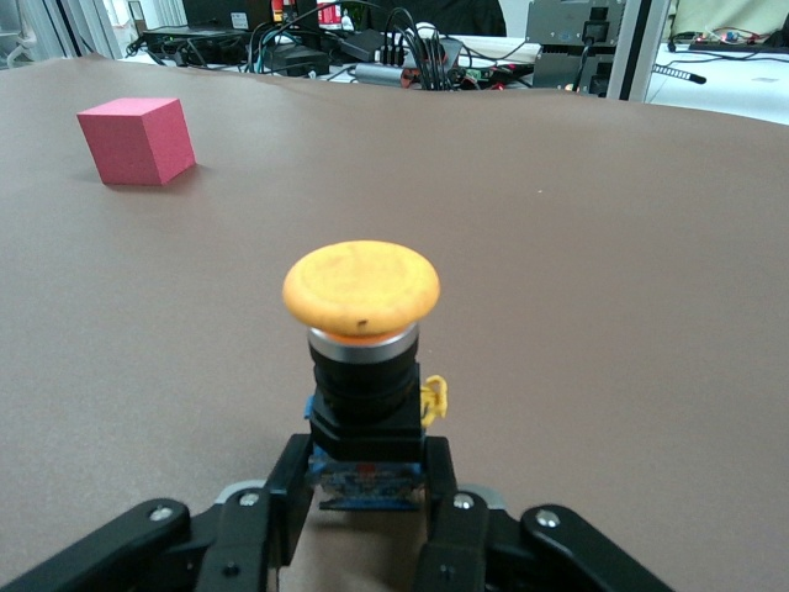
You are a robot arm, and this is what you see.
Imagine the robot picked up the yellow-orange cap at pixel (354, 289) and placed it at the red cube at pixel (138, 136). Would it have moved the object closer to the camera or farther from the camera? Farther
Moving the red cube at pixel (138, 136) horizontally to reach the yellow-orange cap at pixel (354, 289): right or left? Right
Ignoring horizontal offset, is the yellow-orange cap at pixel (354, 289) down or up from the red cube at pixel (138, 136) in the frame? Down
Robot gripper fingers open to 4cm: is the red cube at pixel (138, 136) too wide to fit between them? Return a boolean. True
